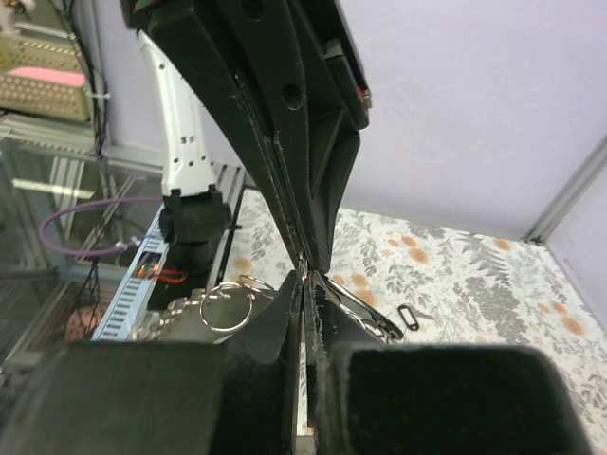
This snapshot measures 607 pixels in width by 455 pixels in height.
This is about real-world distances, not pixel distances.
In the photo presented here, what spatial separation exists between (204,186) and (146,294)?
0.594 ft

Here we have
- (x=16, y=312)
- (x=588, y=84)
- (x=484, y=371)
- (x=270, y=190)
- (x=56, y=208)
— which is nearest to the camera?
(x=484, y=371)

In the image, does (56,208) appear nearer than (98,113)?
Yes

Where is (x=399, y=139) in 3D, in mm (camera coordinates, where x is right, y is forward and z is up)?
(192, 768, 191)

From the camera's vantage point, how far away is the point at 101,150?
0.75 metres

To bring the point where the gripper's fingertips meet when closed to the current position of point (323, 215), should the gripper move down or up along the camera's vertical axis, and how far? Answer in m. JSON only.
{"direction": "up", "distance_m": 0.026}

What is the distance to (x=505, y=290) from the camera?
2.329 feet

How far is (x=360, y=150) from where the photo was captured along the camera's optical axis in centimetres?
78.6

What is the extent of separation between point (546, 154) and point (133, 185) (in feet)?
2.81

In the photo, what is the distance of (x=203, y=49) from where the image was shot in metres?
0.14

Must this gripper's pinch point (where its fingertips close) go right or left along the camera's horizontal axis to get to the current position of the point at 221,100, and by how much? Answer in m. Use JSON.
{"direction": "left", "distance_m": 0.034}

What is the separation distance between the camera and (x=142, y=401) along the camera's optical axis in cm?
3.1

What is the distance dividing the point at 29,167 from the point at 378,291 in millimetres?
681

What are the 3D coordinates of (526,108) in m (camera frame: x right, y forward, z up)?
(0.431, 0.720, 0.242)

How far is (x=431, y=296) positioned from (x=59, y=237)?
0.62 m

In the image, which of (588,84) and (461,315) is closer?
(461,315)

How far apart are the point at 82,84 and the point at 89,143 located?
4.94 inches

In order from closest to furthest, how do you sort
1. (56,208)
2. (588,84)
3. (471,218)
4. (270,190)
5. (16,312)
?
(270,190)
(16,312)
(56,208)
(588,84)
(471,218)

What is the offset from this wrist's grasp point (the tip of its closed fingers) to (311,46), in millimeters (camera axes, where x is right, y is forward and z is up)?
(3, 0, 94)

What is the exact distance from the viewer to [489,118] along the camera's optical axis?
73.4cm

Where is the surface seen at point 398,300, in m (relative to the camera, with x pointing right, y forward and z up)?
(0.155, 0.627, -0.117)

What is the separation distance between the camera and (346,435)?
0.03 m

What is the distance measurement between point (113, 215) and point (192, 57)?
57.9 cm

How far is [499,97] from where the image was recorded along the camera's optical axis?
2.321 ft

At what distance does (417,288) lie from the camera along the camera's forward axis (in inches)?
25.97

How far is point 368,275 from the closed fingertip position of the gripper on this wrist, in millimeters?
523
